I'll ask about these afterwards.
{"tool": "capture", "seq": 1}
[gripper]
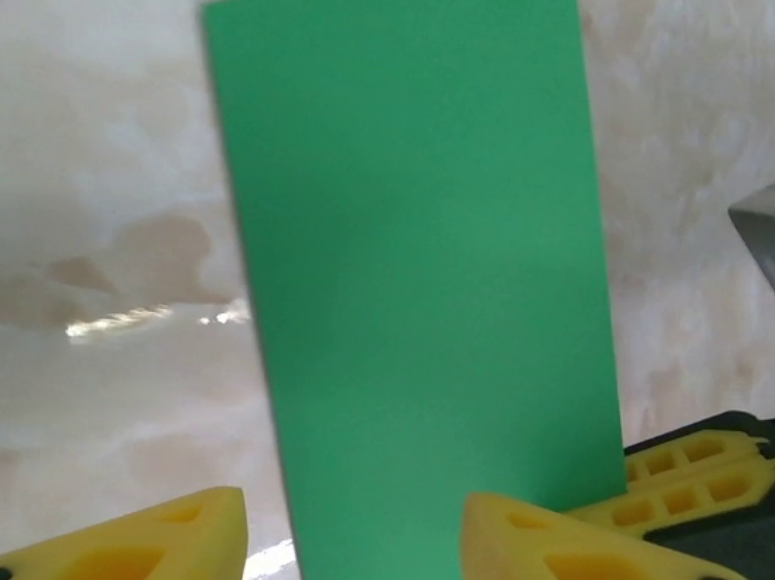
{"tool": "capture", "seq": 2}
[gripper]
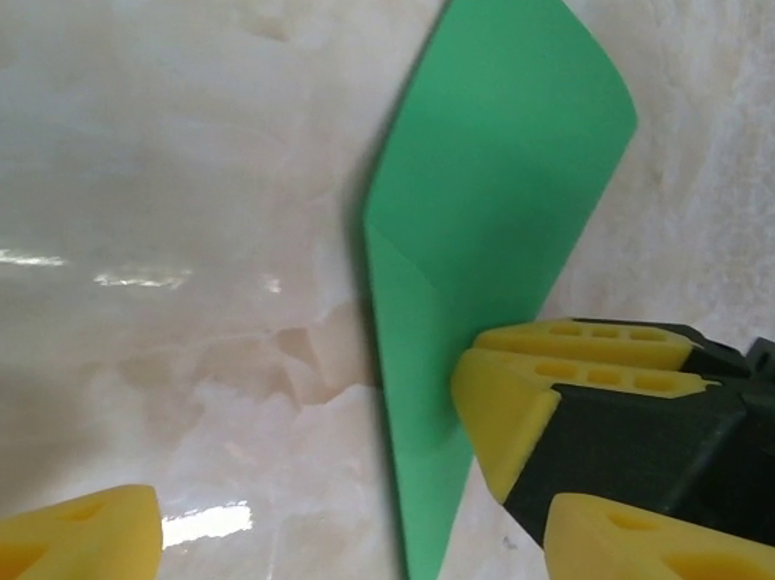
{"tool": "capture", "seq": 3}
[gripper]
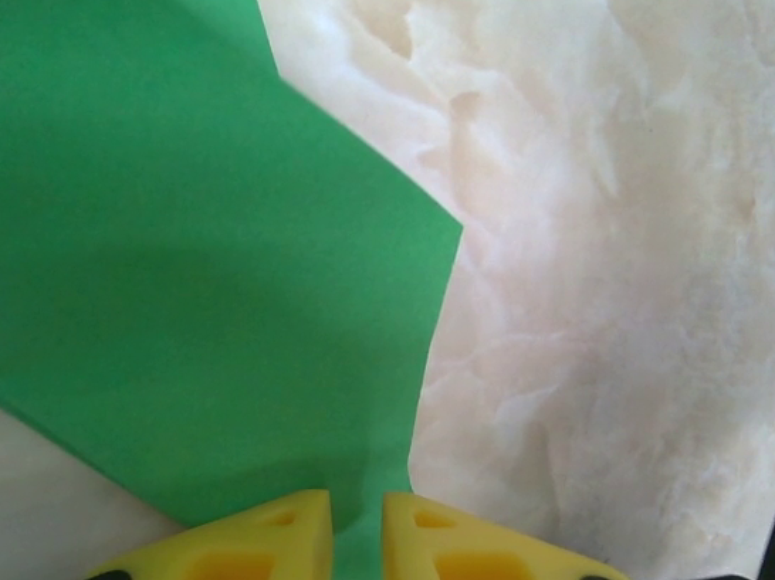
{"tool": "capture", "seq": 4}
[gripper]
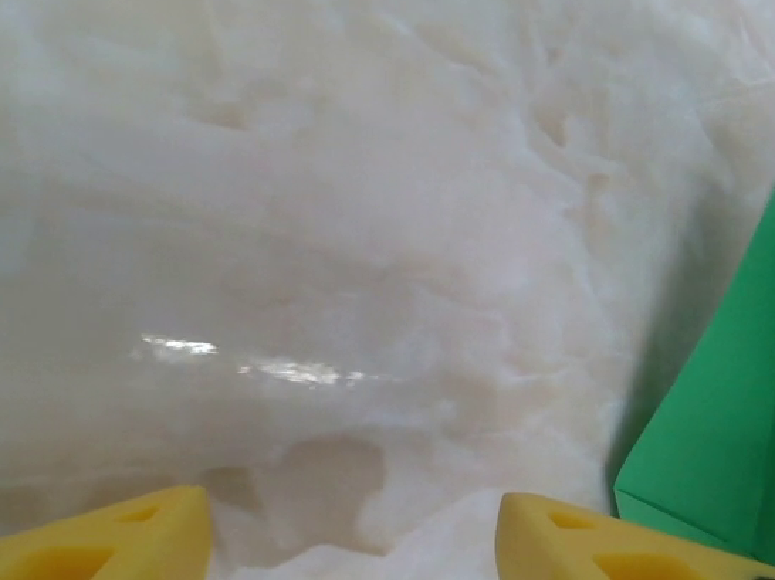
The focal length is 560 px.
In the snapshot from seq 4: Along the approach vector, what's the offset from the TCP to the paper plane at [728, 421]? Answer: approximately 2.2 in
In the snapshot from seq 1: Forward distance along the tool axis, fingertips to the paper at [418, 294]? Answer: approximately 2.7 in
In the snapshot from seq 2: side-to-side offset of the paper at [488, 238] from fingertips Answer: right by 1.7 in
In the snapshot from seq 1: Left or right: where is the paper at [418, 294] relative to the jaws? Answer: right
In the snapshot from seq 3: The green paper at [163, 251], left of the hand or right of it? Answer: left
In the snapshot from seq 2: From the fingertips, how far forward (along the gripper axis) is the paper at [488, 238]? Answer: approximately 4.0 in
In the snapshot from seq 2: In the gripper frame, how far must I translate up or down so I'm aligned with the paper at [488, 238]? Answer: up by 0.6 in
